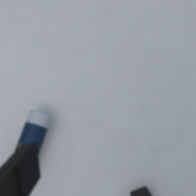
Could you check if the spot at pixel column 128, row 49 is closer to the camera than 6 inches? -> no
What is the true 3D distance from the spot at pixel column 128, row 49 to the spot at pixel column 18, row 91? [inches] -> 3.1
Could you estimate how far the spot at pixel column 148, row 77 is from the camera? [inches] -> 10.1
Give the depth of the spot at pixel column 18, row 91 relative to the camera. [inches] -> 10.4
